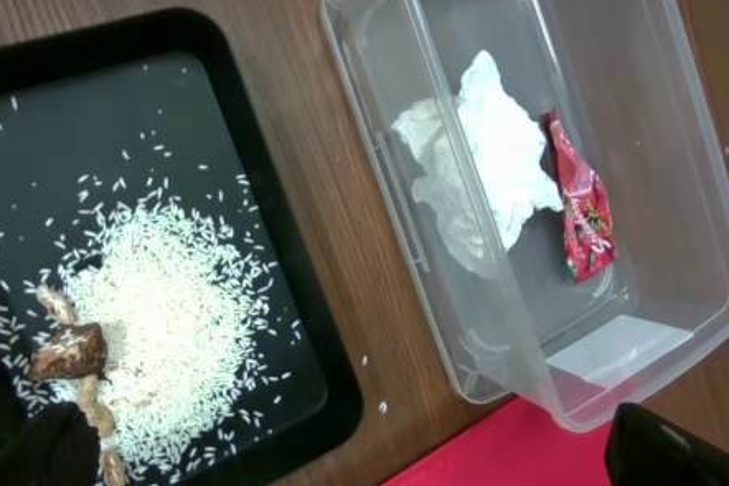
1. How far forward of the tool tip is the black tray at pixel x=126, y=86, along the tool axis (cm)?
About 25.8 centimeters
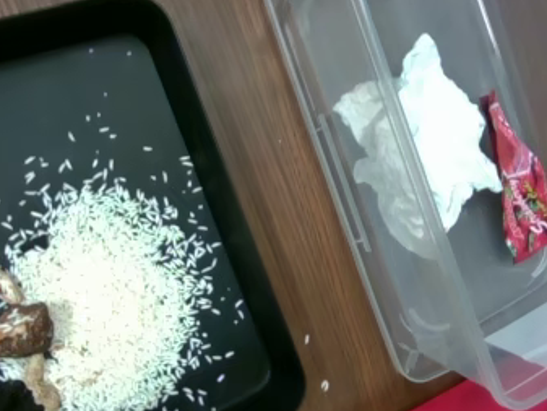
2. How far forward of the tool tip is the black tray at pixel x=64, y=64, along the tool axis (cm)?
About 25.8 centimeters
